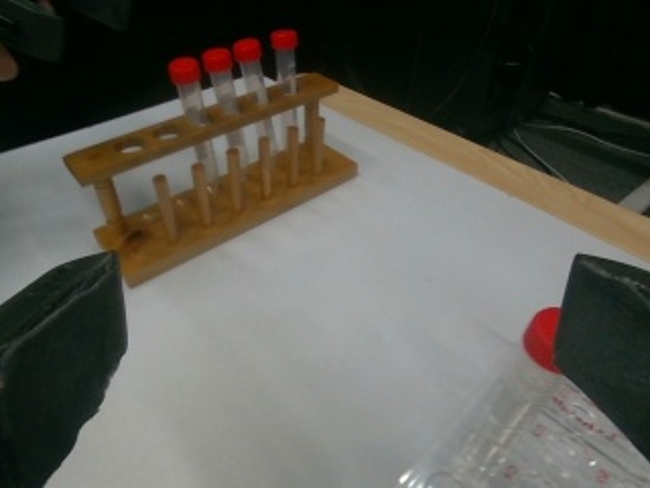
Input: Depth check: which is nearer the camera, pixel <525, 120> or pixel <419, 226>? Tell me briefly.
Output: In the depth comparison of pixel <525, 120> and pixel <419, 226>, the closer one is pixel <419, 226>.
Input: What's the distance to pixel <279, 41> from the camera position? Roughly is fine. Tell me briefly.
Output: The distance between the lens and pixel <279, 41> is 36cm.
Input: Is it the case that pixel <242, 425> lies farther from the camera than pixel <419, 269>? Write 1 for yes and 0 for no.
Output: 0
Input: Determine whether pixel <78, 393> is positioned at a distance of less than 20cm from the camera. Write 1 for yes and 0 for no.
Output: 1
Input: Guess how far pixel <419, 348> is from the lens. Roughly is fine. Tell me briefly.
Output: Pixel <419, 348> is at a depth of 30cm.
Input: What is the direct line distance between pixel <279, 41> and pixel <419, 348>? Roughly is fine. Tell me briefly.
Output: A straight line from pixel <279, 41> to pixel <419, 348> would be 26cm long.
